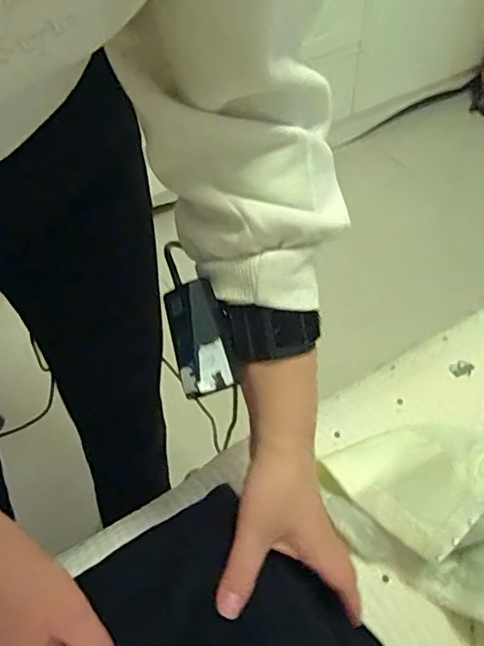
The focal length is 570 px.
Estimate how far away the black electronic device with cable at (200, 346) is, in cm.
34.6
